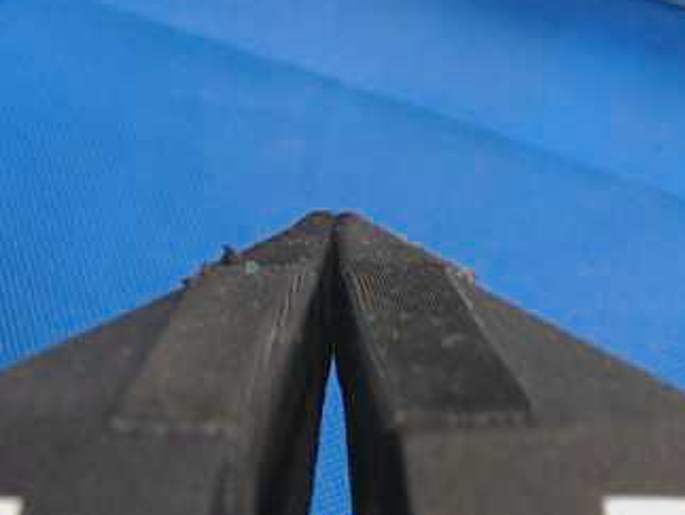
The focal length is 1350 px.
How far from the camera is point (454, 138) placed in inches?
11.03

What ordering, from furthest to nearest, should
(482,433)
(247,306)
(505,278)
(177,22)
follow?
1. (177,22)
2. (505,278)
3. (247,306)
4. (482,433)

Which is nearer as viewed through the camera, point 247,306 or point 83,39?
point 247,306

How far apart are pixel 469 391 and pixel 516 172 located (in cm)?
19.2

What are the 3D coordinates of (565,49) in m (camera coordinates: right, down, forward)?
(0.049, -0.046, 0.298)

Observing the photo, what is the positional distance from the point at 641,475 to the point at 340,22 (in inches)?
9.24

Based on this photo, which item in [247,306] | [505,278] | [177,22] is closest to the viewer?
[247,306]

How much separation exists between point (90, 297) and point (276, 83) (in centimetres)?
6.6

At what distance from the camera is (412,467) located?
7.5 centimetres

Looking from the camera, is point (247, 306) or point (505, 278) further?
point (505, 278)

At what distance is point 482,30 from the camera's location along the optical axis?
0.300 m

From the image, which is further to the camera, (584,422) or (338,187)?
(338,187)

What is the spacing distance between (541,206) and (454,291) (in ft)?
0.515

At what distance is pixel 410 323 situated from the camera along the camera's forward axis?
106mm

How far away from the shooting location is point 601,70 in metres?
0.295

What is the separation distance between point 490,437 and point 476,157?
0.203 meters

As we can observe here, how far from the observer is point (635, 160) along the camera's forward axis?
11.01 inches

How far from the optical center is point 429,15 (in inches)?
11.89

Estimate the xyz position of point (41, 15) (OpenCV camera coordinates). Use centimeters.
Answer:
(-6.6, -5.3, 29.4)

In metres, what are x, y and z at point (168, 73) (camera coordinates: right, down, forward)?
(-0.037, -0.039, 0.286)

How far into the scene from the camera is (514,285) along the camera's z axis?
0.849ft

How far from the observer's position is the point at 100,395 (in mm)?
87

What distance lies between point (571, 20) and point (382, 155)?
0.200 feet
